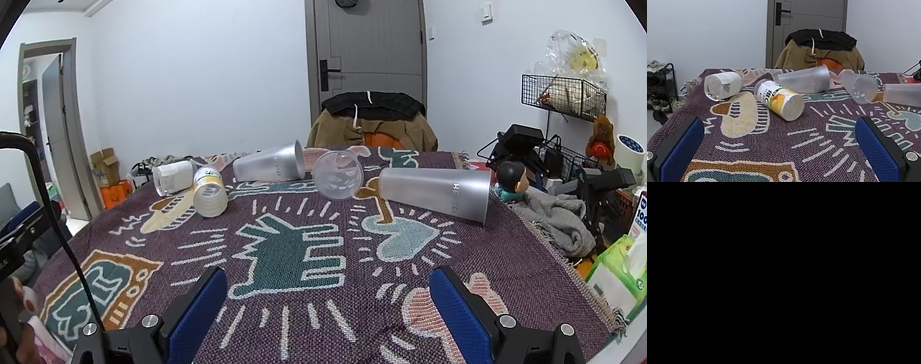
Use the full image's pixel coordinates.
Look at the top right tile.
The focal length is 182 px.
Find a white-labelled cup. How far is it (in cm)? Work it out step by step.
Location: (722, 85)
Edge pixels: (720, 72), (726, 98)
Span in the image = sqrt((726 - 720)**2 + (98 - 72)**2) = 27 px
Real span ~ 7.0 cm
Depth = focal length * real span / span in the image = 182 * 7.0 / 27 = 47.2 cm
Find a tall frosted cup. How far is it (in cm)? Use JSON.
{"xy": [912, 92], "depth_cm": 41.8}
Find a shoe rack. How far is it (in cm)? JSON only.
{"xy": [650, 86], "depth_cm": 154.5}
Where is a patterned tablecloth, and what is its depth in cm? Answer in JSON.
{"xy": [821, 154], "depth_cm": 27.3}
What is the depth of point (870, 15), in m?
1.46
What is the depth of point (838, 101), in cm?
48.7
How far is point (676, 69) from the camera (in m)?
1.76
